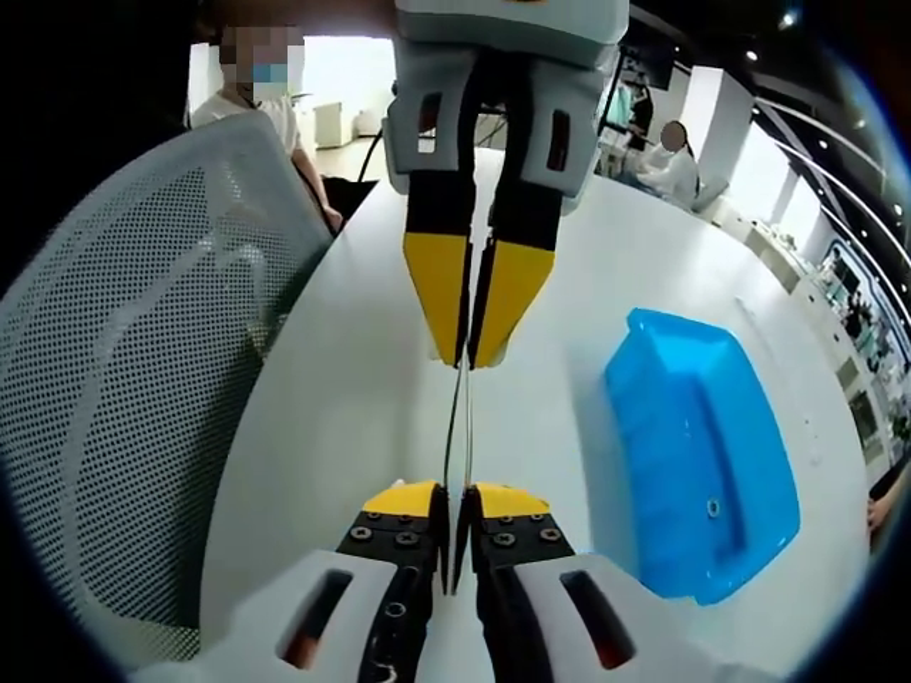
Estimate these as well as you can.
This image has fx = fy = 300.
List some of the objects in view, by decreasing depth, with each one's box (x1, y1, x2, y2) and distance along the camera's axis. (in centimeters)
1. white cabinet: [313, 101, 357, 149], 282.4 cm
2. white cabinet: [296, 107, 317, 158], 218.9 cm
3. metal nut: [349, 526, 373, 541], 6.7 cm

